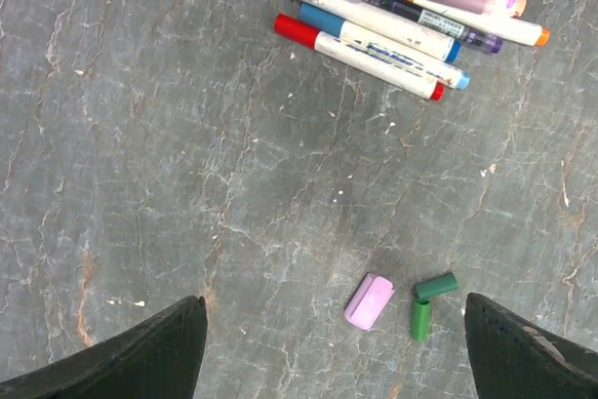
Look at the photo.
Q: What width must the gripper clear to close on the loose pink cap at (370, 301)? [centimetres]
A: 2.4 cm.
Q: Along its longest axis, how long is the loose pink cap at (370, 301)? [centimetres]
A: 4.3 cm.
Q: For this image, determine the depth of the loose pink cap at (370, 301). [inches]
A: 12.9 in.
